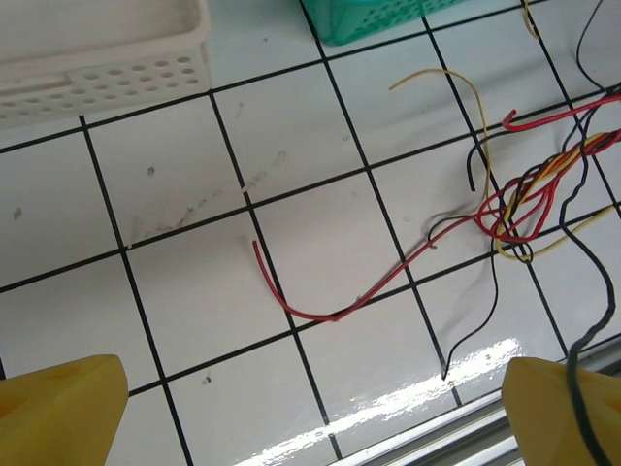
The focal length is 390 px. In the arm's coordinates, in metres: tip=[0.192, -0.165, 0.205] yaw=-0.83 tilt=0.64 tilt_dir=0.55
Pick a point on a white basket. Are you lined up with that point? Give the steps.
White basket: at (79, 57)
Where the gripper would land if lowered vertically: (275, 325)
Error right in the picture ≈ -0.118 m
Error up in the picture ≈ 0.155 m
Picture right, in the arm's axes = (cos(yaw), sin(yaw)) = (cos(-0.83), sin(-0.83)) = (0.675, -0.738)
Picture up, in the arm's axes = (-sin(yaw), cos(yaw)) = (0.738, 0.675)
Move = error right · picture right + error up · picture up = -0.118 · (0.675, -0.738) + 0.155 · (0.738, 0.675) = (0.035, 0.192) m
Goal = tip + move = (0.192, -0.165) + (0.035, 0.192) = (0.227, 0.027) m
Length of the move = √(0.035² + 0.192²) = 0.195 m
Lined up (within 0.02 m)? 0.195 ≥ 0.02, so no
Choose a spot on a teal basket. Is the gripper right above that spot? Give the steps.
Teal basket: at (343, 21)
Where the gripper would land if lowered vertically: (275, 325)
Error right in the picture ≈ 0.044 m
Error up in the picture ≈ 0.214 m
Picture right, in the arm's axes = (cos(yaw), sin(yaw)) = (cos(-0.83), sin(-0.83)) = (0.675, -0.738)
Picture up, in the arm's axes = (-sin(yaw), cos(yaw)) = (0.738, 0.675)
Move = error right · picture right + error up · picture up = 0.044 · (0.675, -0.738) + 0.214 · (0.738, 0.675) = (0.188, 0.112) m
Goal = tip + move = (0.192, -0.165) + (0.188, 0.112) = (0.380, -0.053) m
Length of the move = √(0.188² + 0.112²) = 0.219 m
Lined up (within 0.02 m)? 0.219 ≥ 0.02, so no
